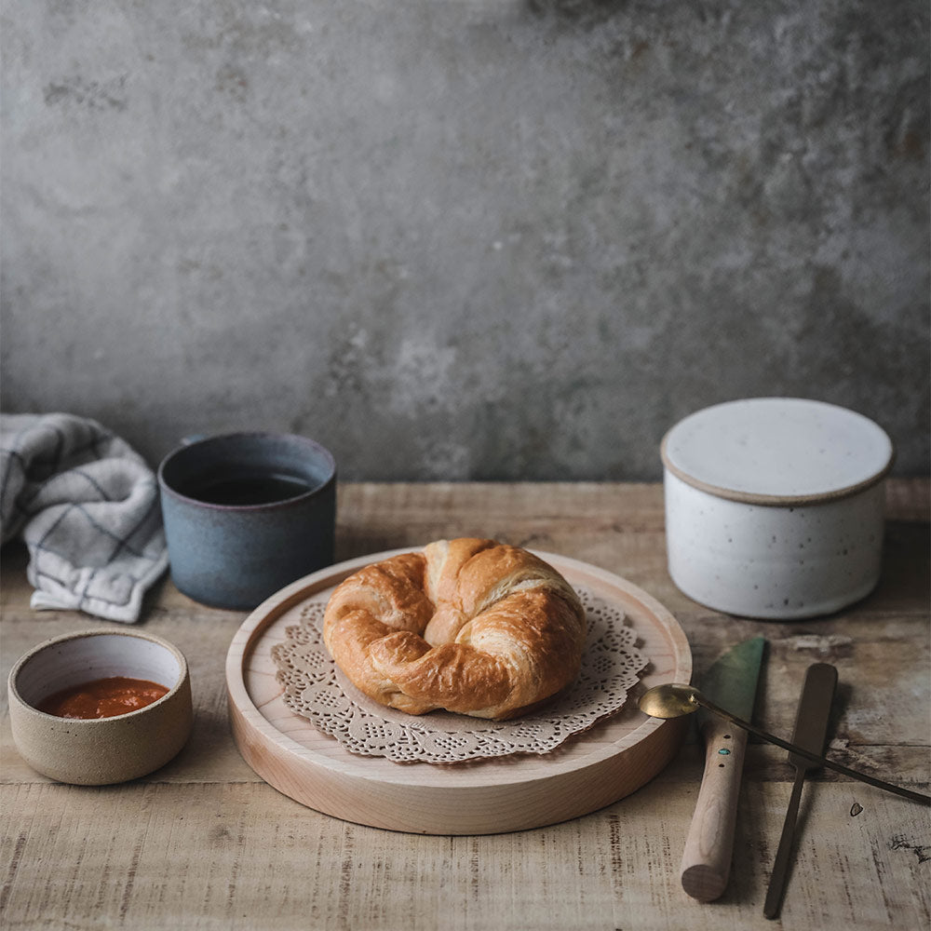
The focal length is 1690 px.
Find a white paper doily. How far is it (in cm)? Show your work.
Position in the image: (445, 727)
Opposite edges: (286, 705), (638, 680)
Apparent size = √((638 - 286)² + (705 - 680)²) = 353 px
Physical size ≈ 16.9 cm
Depth = focal length × physical size / apparent size = 1690 × 16.9 / 353 = 80.9 cm
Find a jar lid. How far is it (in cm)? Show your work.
Position in the image: (778, 450)
Opposite edges: (661, 448), (892, 453)
Apparent size = √((892 - 661)² + (453 - 448)²) = 231 px
Physical size ≈ 12.7 cm
Depth = focal length × physical size / apparent size = 1690 × 12.7 / 231 = 92.9 cm
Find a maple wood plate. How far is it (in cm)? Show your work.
Position in the image: (465, 782)
Opposite edges: (234, 730), (684, 730)
Apparent size = 684 - 234 = 450 px
Physical size ≈ 20.8 cm
Depth = focal length × physical size / apparent size = 1690 × 20.8 / 450 = 78.1 cm
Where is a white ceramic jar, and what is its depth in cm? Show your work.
Position in the image: (775, 505)
Opposite edges: (667, 517), (883, 496)
Apparent size = √((883 - 667)² + (517 - 496)²) = 217 px
Physical size ≈ 11.8 cm
Depth = focal length × physical size / apparent size = 1690 × 11.8 / 217 = 91.9 cm
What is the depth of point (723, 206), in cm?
102.9
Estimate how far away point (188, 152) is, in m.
1.020
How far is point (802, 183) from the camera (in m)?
1.021
